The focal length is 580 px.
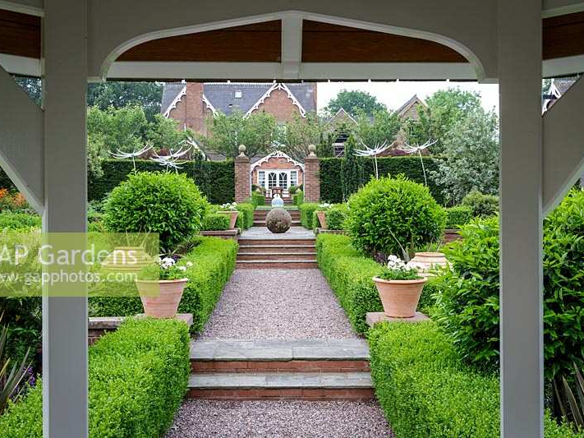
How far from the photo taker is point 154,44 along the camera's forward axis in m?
3.60

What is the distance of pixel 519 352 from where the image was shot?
7.59 ft

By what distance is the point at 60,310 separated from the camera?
227 centimetres

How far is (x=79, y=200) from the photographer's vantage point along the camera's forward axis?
2247mm

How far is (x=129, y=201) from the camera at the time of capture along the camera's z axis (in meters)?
9.54

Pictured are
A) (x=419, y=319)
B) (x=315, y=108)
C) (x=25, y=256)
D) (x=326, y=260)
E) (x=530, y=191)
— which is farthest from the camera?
(x=315, y=108)

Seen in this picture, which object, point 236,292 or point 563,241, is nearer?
point 563,241

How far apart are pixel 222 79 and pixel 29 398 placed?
2298 mm

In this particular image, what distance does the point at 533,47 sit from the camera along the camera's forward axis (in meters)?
2.29

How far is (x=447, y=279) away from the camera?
13.7 feet

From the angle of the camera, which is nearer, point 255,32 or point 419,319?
point 255,32

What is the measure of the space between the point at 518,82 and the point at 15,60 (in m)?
2.66

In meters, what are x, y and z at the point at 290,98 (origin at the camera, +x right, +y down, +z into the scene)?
(-0.11, -7.94, 38.19)

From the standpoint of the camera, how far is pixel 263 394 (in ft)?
19.8

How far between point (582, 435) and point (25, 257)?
4852mm

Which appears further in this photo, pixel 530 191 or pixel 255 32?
pixel 255 32

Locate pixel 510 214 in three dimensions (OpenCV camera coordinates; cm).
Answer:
(87, -2, 231)

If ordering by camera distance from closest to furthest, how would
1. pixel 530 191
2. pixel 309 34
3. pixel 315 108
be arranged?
pixel 530 191, pixel 309 34, pixel 315 108

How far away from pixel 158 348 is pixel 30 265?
183cm

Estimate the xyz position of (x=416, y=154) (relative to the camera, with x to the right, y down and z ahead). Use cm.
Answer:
(589, -308, 2757)

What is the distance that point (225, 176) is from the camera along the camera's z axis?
78.4 feet

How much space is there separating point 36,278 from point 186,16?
154 inches

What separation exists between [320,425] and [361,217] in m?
4.99
